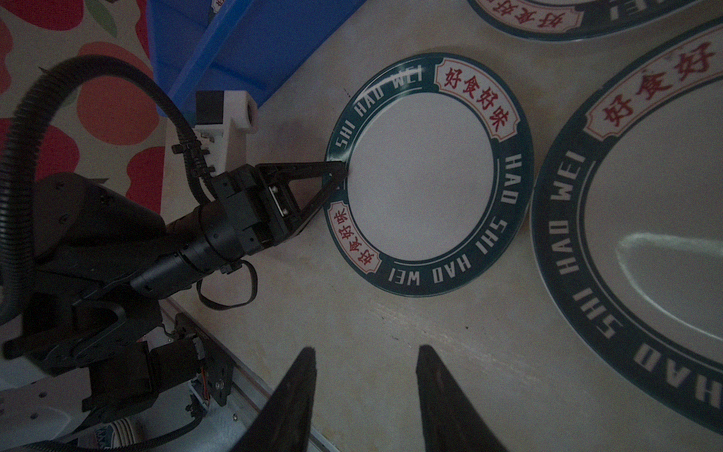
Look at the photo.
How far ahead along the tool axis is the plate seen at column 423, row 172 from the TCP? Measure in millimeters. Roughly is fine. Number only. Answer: 146
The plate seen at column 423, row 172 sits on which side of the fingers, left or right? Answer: right
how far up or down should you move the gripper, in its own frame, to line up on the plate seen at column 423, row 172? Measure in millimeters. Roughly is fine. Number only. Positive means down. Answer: -21
